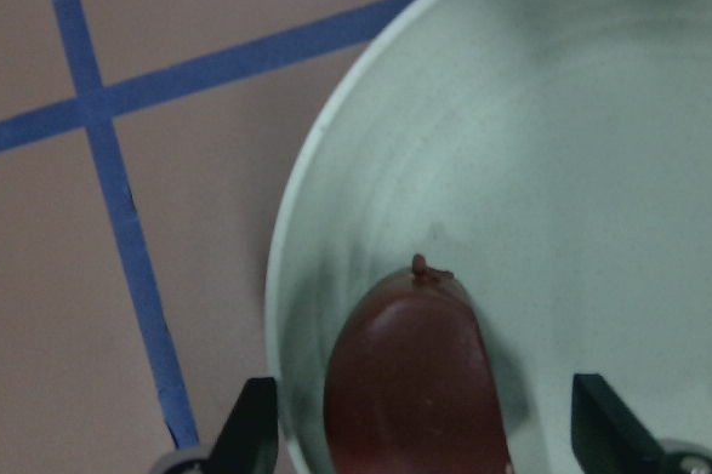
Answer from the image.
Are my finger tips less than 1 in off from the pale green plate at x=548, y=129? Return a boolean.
false
